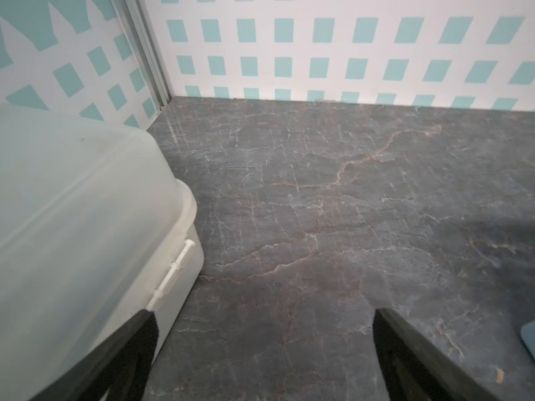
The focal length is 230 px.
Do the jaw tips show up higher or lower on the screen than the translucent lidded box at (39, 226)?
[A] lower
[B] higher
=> A
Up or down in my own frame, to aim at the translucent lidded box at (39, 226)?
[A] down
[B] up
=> B
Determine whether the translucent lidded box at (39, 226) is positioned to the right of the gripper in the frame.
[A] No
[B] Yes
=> A
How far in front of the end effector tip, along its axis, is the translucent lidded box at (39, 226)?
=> 0.7 centimetres
